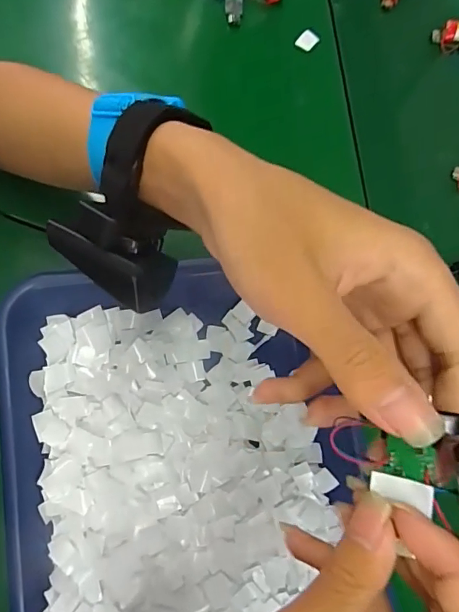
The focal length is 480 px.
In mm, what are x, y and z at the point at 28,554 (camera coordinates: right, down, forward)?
(-134, 167, 298)

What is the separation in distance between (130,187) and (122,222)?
0.71 inches

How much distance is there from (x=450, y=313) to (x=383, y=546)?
83 millimetres

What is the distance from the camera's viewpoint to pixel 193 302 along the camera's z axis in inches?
14.69

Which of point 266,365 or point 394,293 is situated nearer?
point 394,293

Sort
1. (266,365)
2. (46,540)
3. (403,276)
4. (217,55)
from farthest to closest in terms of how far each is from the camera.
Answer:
(217,55) > (266,365) > (46,540) > (403,276)

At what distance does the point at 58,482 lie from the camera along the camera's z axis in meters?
0.317

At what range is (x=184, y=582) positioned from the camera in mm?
316

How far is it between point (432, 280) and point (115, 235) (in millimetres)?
138

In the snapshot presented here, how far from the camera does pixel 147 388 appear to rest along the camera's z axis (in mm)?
349

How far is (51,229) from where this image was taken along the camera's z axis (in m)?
0.255

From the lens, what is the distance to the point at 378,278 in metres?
0.176

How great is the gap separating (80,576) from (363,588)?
0.743ft

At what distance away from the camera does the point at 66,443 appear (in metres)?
0.325

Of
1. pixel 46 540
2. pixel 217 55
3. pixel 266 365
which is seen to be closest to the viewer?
pixel 46 540

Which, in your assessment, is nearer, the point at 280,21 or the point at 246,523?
the point at 246,523

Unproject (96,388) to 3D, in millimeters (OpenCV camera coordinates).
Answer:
(-99, 62, 341)

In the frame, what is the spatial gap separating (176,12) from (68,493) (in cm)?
42.1

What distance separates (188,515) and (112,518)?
2.11 inches

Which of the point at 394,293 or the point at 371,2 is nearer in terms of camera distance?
the point at 394,293

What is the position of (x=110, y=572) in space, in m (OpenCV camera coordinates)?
(-0.082, 0.185, 0.312)

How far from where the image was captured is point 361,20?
486 millimetres

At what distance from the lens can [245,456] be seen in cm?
34.8
